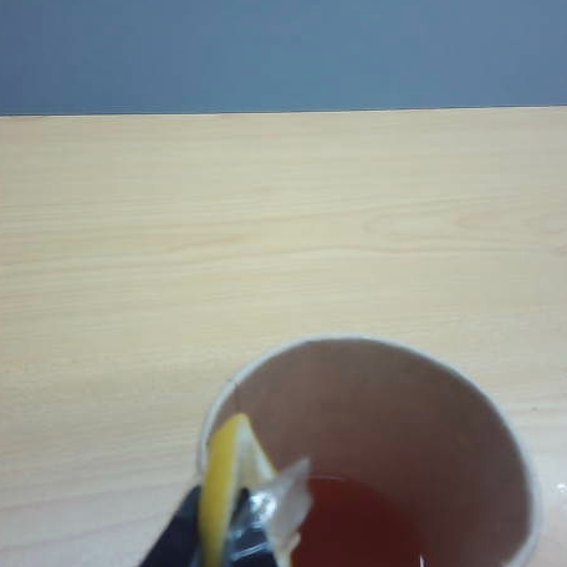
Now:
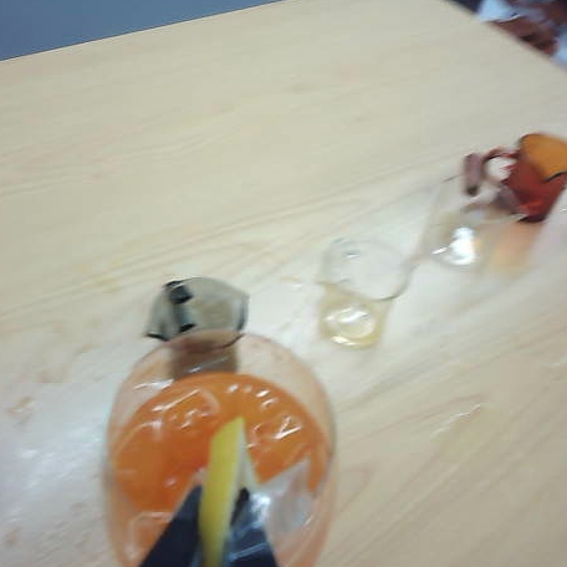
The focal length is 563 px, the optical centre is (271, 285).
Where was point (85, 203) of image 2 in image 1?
[548, 281]
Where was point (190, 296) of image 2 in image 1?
out of view
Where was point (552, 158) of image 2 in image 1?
out of view
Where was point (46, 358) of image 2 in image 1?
out of view
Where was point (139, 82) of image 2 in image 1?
[565, 154]
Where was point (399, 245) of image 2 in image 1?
out of view
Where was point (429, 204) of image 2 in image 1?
out of view
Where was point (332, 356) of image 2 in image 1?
out of view
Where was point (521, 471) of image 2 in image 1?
out of view
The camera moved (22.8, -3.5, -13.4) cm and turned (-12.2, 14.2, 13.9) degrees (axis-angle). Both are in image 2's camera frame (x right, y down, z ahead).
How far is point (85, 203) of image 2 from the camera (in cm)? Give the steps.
Same point in image 1: (548, 281)
Lens distortion: small
With the camera's turn undone = (548, 281) rotated by (12.2, -14.2, -13.9) degrees = (375, 117)
Parallax in x = 375 - 85 = 290 px
Pixels from centre = 375 - 271 = 104 px
Depth = (focal length · move right - pixels from centre · move ahead) / parallax = (563 · 22.8 - 104 · (-13.4)) / 290 = (12836.4 - (-1393.6)) / 290 = 14230 / 290 = 49.1 cm
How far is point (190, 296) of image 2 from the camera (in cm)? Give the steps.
Same point in image 1: out of view, so can't triangulate
Depth by eye ≈ 37.6 cm
